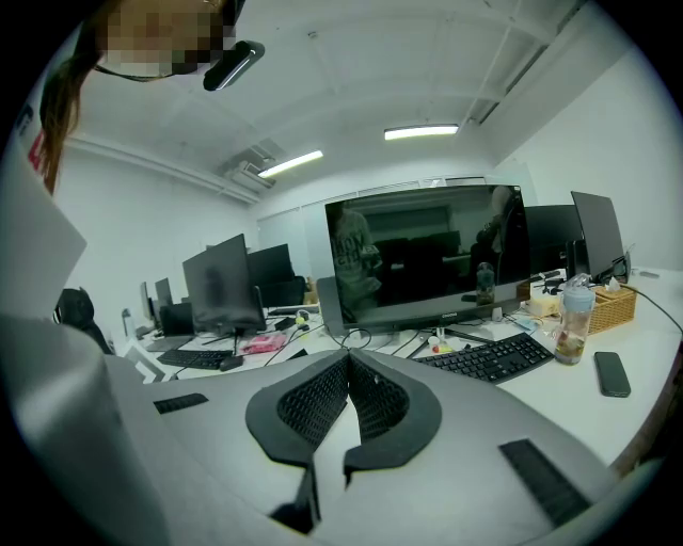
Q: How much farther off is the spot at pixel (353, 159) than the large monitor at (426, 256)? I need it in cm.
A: I'd say 244.1 cm.
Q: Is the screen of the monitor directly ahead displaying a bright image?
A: No, it is dark.
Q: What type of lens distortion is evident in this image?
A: Wide-angle fisheye distortion.
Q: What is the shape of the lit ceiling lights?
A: Long, narrow rectangles.
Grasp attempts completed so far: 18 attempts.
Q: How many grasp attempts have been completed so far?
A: 18 attempts.
